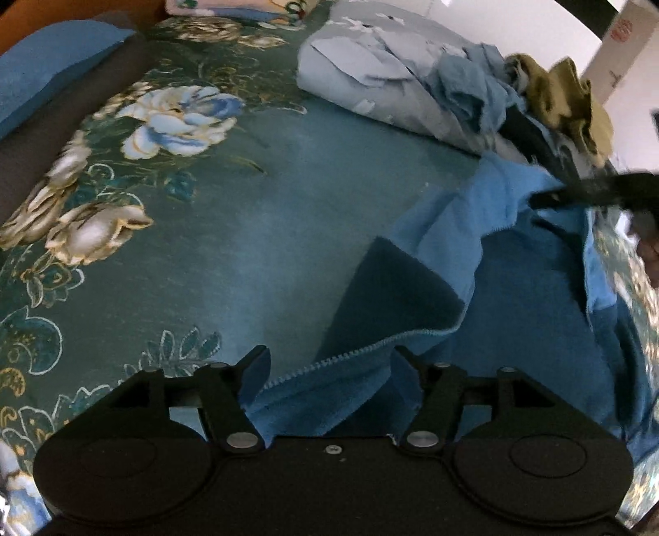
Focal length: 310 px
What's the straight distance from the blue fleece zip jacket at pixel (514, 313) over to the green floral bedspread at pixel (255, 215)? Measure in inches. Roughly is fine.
12 in

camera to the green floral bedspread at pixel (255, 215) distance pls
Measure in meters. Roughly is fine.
0.30 m

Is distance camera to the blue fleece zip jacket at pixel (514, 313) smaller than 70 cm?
yes

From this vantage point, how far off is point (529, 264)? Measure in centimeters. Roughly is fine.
35 cm

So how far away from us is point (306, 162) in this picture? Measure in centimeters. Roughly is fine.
36 cm

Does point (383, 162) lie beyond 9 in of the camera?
yes

